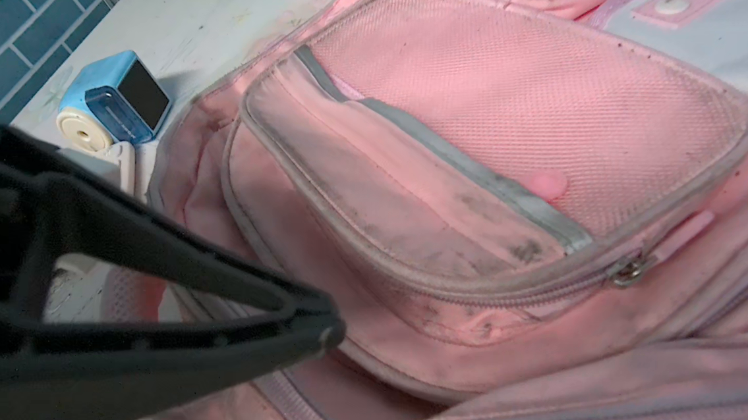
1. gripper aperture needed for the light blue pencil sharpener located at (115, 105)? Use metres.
0.100 m.
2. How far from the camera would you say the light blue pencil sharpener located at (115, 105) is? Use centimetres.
39.4 cm.
